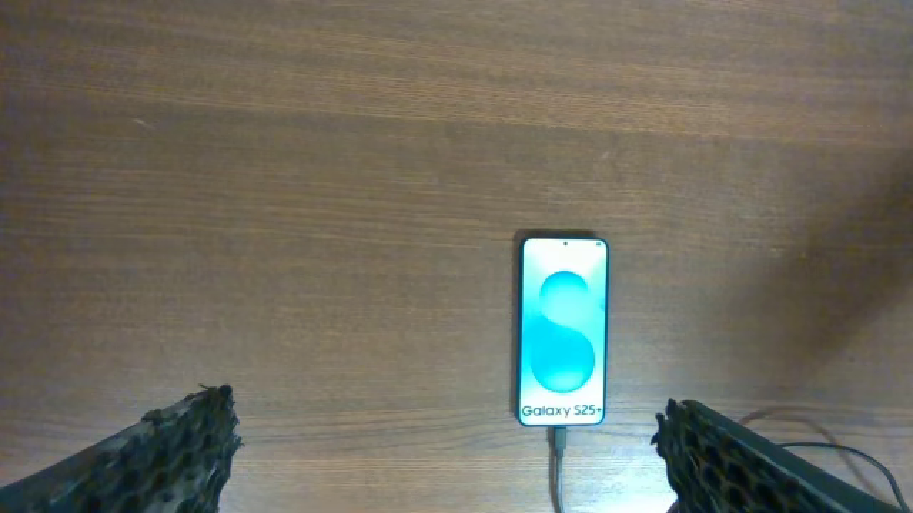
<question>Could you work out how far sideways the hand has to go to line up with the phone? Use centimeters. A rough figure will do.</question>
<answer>right 9</answer>
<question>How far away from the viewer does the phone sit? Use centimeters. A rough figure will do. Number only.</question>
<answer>39</answer>
